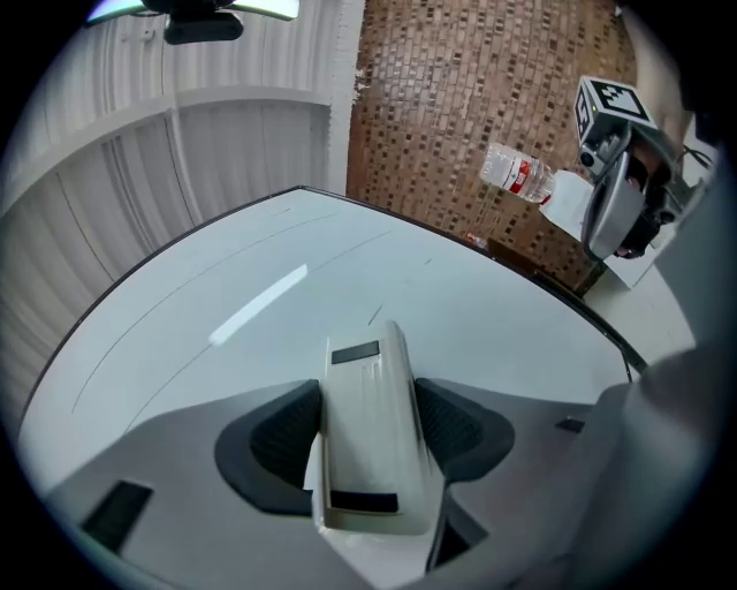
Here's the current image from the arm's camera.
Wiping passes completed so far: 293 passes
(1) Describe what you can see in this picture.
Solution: A gripper with dark pads holds a pale, oblong object over a white surface with dark lines on it, with a clear plastic bottle, a brown brick-patterned surface and another gripper-like device beyond.
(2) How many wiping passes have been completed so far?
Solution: So far, 293 passes have been completed.
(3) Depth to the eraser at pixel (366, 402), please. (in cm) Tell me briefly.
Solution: About 8.4 centimeters from the camera.
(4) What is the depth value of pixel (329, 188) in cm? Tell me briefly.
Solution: Looks like 195.4 centimeters.
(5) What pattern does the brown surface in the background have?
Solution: A brick-like pattern
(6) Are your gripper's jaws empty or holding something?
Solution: Holding something
